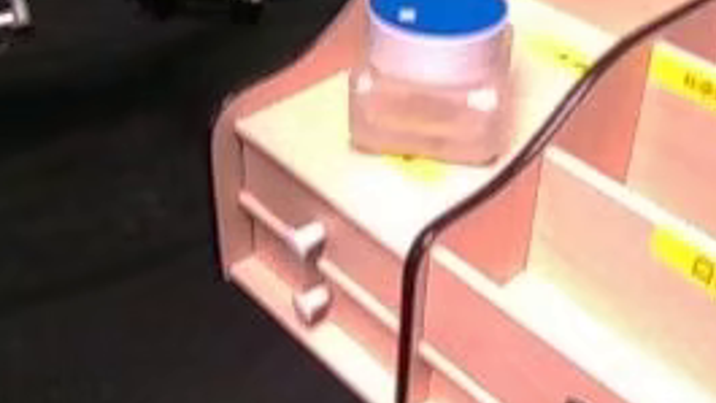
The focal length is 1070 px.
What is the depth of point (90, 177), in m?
0.539
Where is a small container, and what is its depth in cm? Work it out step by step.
Pixel: (430, 90)
Opposite edges: (358, 67), (509, 67)
Apparent size = 509 − 358 = 151 px
Physical size ≈ 5.6 cm
Distance = focal length × physical size / apparent size = 1070 × 5.6 / 151 = 39.7 cm
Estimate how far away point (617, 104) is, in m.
0.401
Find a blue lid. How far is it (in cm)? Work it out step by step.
Pixel: (436, 4)
Opposite edges: (371, 4), (506, 4)
Apparent size = 506 − 371 = 135 px
Physical size ≈ 5.0 cm
Distance = focal length × physical size / apparent size = 1070 × 5.0 / 135 = 39.6 cm
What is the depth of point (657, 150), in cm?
41.6
